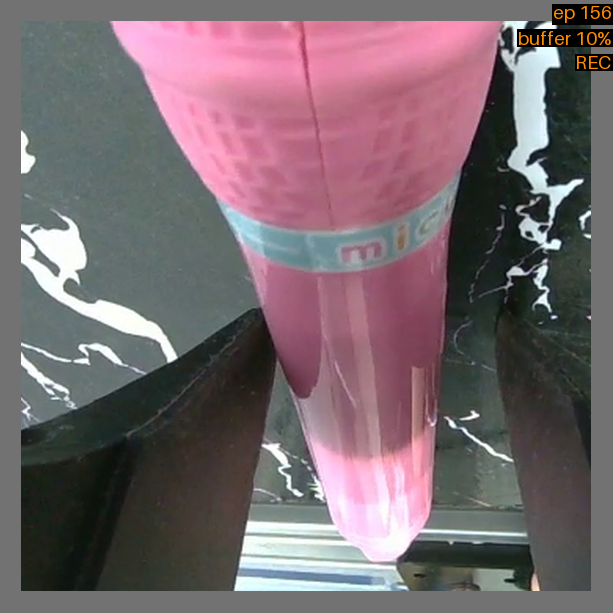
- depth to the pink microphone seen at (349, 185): 7.8 centimeters
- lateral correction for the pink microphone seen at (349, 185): left by 0.3 centimeters
